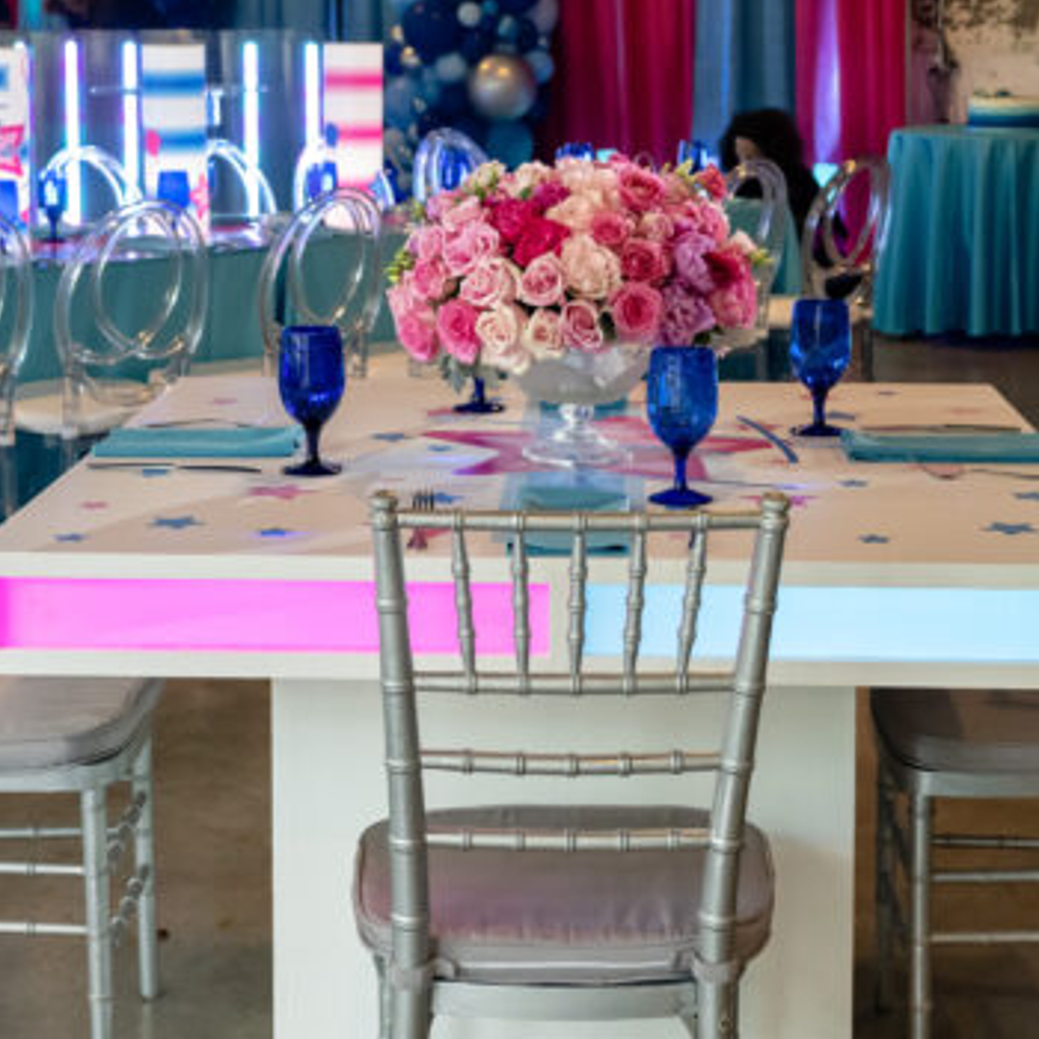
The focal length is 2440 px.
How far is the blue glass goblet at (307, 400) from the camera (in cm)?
309.0
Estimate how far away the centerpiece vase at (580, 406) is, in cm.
313.5
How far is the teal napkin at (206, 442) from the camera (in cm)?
327.3
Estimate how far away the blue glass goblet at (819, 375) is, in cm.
327.7
